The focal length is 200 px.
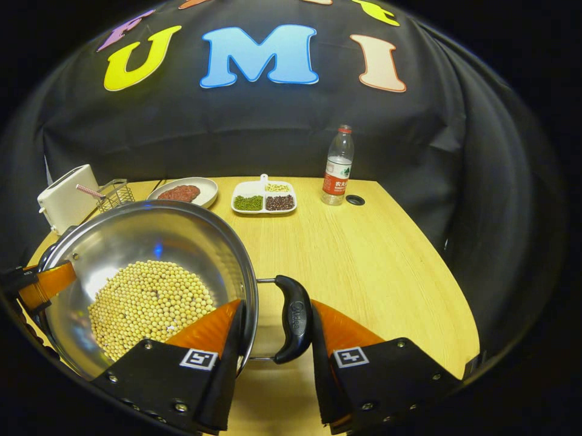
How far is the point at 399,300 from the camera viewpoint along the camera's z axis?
0.876ft

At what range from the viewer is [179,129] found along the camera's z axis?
0.492m

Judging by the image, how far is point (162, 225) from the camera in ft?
0.670

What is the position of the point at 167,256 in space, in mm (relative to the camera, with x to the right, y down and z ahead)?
(-158, 56, 211)

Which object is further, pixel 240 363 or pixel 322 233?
pixel 322 233

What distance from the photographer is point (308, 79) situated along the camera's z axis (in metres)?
0.435

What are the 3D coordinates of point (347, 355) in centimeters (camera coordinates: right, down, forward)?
(2.6, 6.6, 6.1)

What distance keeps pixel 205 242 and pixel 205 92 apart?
542 millimetres

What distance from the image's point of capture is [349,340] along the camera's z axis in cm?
8.0

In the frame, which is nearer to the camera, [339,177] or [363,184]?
[339,177]

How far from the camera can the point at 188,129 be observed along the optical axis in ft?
1.633

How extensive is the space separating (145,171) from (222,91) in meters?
0.429

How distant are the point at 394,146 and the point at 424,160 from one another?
0.141m

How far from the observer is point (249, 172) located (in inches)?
24.22

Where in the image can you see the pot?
[154, 236]

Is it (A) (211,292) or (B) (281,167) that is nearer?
(A) (211,292)

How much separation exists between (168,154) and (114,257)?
50.5 cm

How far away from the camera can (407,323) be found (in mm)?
228

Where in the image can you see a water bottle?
[337, 166]
